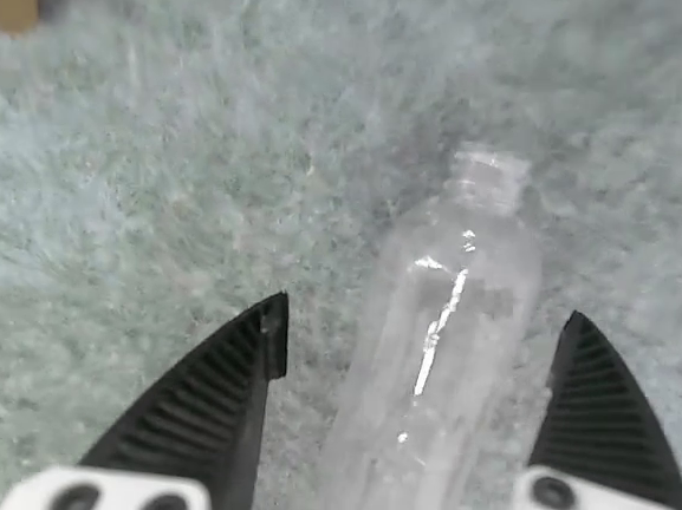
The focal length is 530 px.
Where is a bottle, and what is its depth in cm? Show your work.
Pixel: (449, 309)
Edge pixels: (361, 315), (512, 360)
Size in pixels = sqrt((512 - 361)**2 + (360 - 315)**2) = 158 px
Real size ~ 5.5 cm
Distance = focal length * real size / size in pixels = 530 * 5.5 / 158 = 18.4 cm
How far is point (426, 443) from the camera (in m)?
0.187
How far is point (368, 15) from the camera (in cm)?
14.8
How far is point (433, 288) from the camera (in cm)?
17.1
